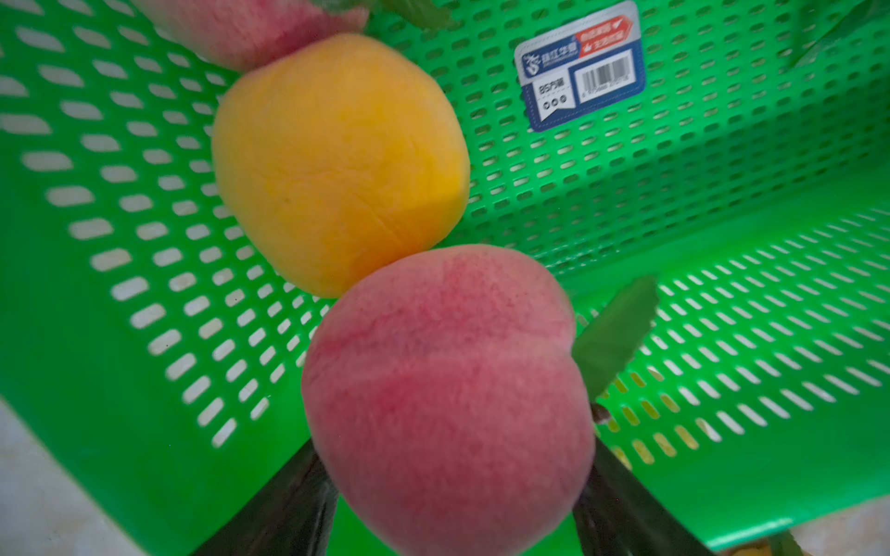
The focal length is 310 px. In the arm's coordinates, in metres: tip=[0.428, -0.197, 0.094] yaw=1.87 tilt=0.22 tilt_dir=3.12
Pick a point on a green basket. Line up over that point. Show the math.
Green basket: at (721, 182)
Where the gripper would land: (438, 330)
Offset right in the image ≈ 0.142 m
Offset up in the image ≈ 0.071 m
Image right, in the arm's axes = (cos(yaw), sin(yaw)) = (cos(1.87), sin(1.87)) = (-0.295, 0.956)
Image up, in the arm's axes = (-sin(yaw), cos(yaw)) = (-0.956, -0.295)
Move = offset right × image right + offset up × image up = 0.142 × (-0.295, 0.956) + 0.071 × (-0.956, -0.295) = (-0.110, 0.115) m
Goal = tip + move = (0.428, -0.197) + (-0.110, 0.115) = (0.318, -0.082) m
Distance to move = √((-0.110)² + 0.115²) = 0.159 m
Lined up already (within 0.02 m)? 0.159 ≥ 0.02, so no
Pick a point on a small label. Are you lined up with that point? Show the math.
Small label: at (579, 66)
Where the gripper would land: (438, 330)
Offset right in the image ≈ 0.062 m
Offset up in the image ≈ 0.117 m
Image right, in the arm's axes = (cos(yaw), sin(yaw)) = (cos(1.87), sin(1.87)) = (-0.295, 0.956)
Image up, in the arm's axes = (-sin(yaw), cos(yaw)) = (-0.956, -0.295)
Move = offset right × image right + offset up × image up = 0.062 × (-0.295, 0.956) + 0.117 × (-0.956, -0.295) = (-0.130, 0.025) m
Goal = tip + move = (0.428, -0.197) + (-0.130, 0.025) = (0.298, -0.172) m
Distance to move = √((-0.130)² + 0.025²) = 0.132 m
Lined up (within 0.02 m)? 0.132 ≥ 0.02, so no
